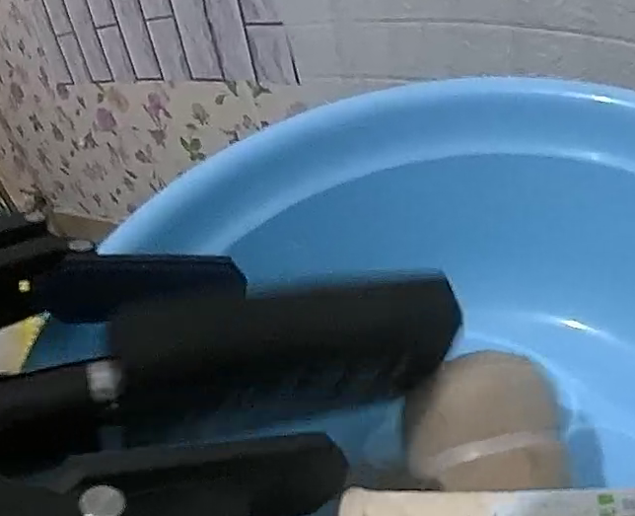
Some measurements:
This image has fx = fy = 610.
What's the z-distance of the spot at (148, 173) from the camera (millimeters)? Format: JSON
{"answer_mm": 1191}
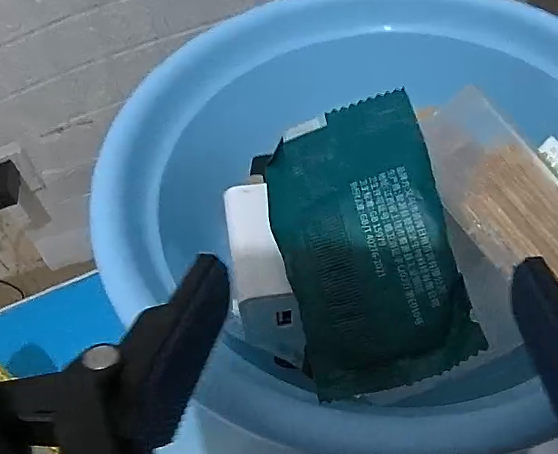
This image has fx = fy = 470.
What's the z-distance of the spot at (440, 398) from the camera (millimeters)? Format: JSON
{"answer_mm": 126}
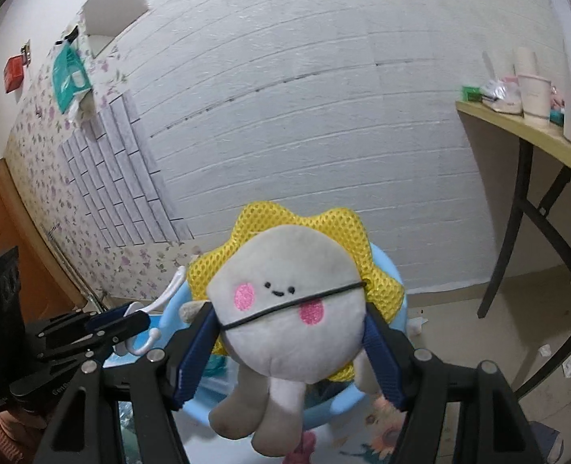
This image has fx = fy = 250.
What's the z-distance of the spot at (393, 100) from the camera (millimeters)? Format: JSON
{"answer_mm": 490}
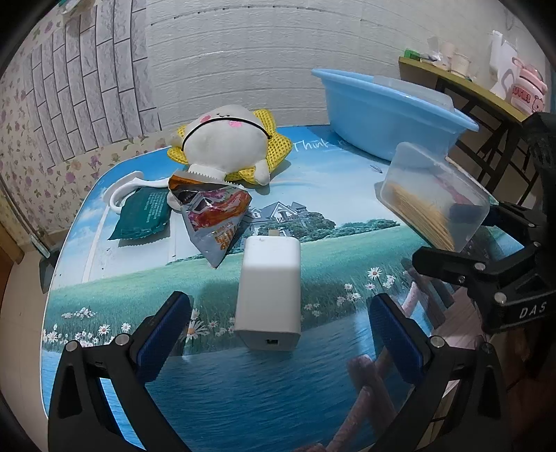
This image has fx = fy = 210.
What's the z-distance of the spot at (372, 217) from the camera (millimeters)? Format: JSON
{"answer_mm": 165}
